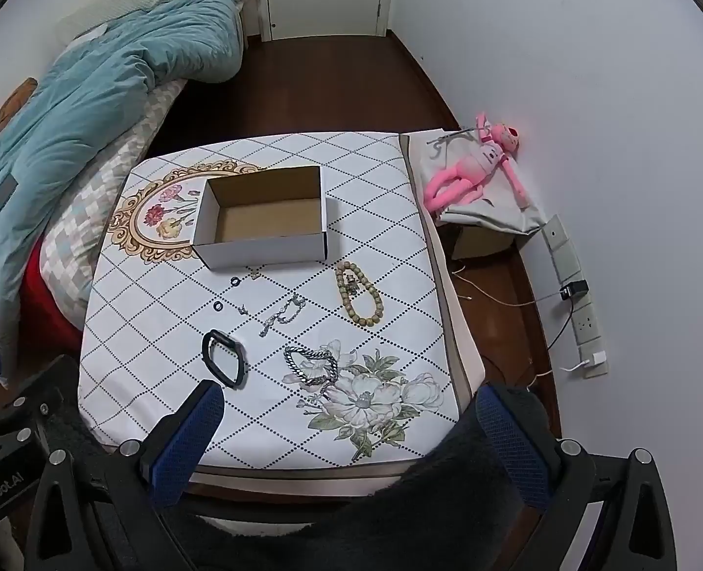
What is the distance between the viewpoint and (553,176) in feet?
2.108

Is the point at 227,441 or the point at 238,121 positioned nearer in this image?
the point at 227,441

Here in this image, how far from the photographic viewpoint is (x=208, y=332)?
35.8cm

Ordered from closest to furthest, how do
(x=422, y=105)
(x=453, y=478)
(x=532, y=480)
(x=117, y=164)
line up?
(x=532, y=480) < (x=453, y=478) < (x=117, y=164) < (x=422, y=105)

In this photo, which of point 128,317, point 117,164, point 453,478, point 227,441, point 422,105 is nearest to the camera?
point 453,478

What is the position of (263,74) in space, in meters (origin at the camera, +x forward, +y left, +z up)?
(1.391, 0.507, 1.238)

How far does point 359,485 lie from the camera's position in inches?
12.31

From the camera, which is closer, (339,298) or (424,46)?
(339,298)

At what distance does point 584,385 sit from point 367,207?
0.704 m

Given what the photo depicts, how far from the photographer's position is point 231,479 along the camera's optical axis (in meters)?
0.307

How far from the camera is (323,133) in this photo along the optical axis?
53.4 centimetres

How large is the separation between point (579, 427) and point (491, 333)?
40.5 centimetres

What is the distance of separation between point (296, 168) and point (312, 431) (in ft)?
1.159

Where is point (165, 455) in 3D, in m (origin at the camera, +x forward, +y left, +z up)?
(0.061, 0.051, -0.046)

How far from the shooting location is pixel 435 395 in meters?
0.350

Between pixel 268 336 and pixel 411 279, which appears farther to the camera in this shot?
pixel 411 279

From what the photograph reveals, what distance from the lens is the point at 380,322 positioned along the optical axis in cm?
39.1

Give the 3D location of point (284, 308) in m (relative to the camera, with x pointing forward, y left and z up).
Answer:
(0.390, 0.088, -0.030)

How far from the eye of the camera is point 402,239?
441 millimetres

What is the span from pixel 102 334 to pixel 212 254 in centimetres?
23.8

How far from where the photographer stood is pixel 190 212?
448 mm

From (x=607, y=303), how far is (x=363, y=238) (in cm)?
59.0

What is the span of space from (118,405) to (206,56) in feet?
3.441
